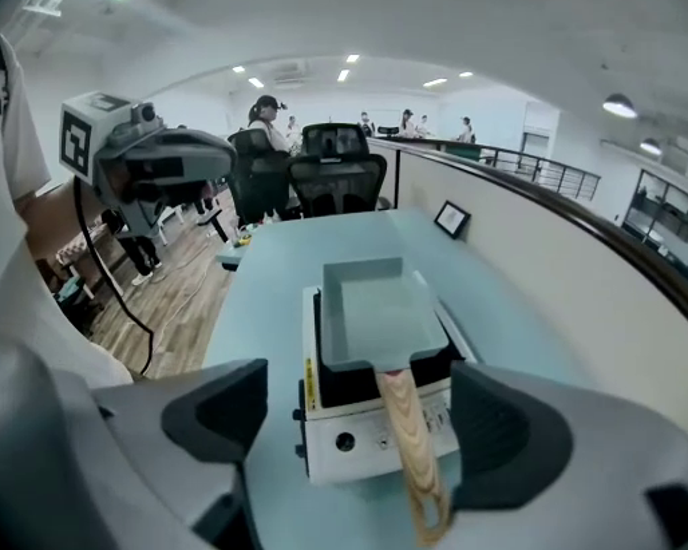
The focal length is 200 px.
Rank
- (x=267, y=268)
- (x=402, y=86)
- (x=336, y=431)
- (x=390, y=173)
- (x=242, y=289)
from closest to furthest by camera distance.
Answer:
(x=336, y=431) → (x=242, y=289) → (x=267, y=268) → (x=390, y=173) → (x=402, y=86)

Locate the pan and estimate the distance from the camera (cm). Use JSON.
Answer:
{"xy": [378, 311], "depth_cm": 33.3}

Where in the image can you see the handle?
(408, 450)

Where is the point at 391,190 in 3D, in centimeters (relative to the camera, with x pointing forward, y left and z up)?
(138.0, -34.4, 61.7)

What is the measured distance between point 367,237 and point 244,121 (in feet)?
23.951

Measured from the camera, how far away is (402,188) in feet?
3.962

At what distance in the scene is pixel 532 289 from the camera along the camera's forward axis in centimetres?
43.0

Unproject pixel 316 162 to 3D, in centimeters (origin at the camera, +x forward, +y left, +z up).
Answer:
(90.3, 14.0, 54.6)

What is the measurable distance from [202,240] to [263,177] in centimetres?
184.2

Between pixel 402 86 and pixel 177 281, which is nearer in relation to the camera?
pixel 177 281

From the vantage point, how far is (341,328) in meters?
0.315

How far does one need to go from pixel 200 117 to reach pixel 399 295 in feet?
21.986

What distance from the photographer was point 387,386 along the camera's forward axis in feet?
0.663

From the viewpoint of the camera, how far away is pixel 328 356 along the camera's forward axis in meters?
0.263

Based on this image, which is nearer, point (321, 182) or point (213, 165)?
point (213, 165)

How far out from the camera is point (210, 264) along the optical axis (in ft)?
6.758

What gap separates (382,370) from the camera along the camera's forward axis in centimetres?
21.9

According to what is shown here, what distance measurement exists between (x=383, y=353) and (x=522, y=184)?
0.582 metres

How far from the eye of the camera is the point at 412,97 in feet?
14.169
